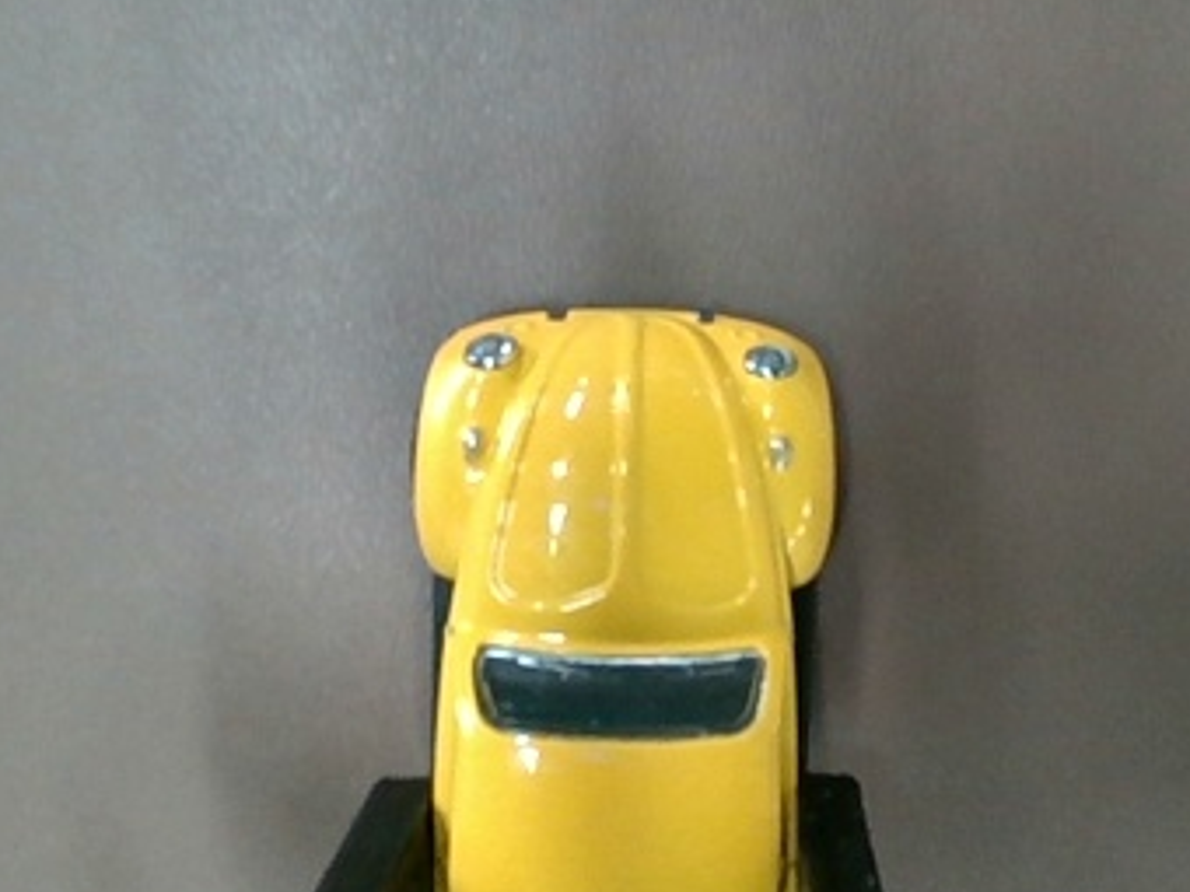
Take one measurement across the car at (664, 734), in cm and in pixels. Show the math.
Real size: about 3.7 cm
Endpoints: (435, 734), (796, 734)
Size in pixels = 796 - 435 = 361 px
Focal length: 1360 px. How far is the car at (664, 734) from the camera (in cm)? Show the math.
Depth = focal length * real size / size in pixels = 1360 * 3.7 / 361 = 13.9 cm
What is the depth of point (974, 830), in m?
0.173
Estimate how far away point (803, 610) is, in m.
0.168
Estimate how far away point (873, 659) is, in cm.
17.2
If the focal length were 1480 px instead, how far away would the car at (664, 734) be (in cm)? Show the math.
Depth = focal length * real size / size in pixels = 1480 * 3.7 / 361 = 15.2 cm
